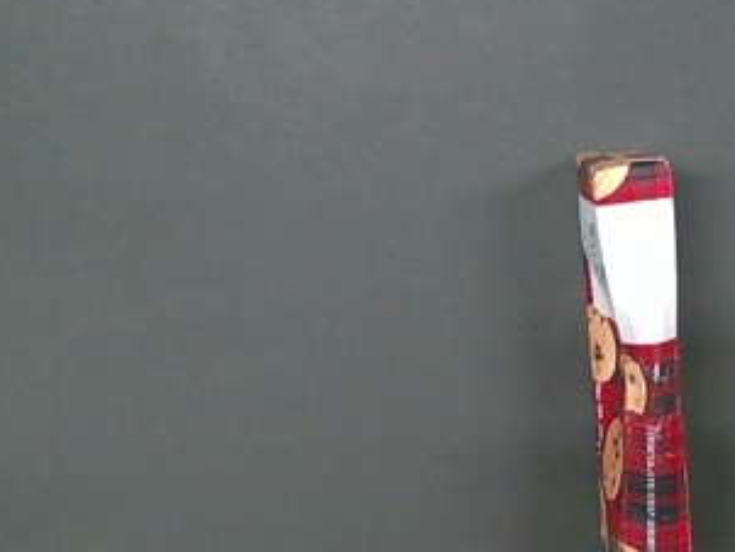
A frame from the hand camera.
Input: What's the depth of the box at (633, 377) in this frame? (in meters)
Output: Depth: 0.477 meters.
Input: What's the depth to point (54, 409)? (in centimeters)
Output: Approximately 63.0 centimeters.
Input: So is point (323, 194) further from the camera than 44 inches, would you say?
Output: No.
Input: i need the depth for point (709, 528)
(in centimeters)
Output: 56.9 centimeters.
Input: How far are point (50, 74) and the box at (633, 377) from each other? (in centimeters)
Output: About 38.4 centimeters, straight-line.
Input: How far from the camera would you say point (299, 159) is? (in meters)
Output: I'd say 0.575 meters.
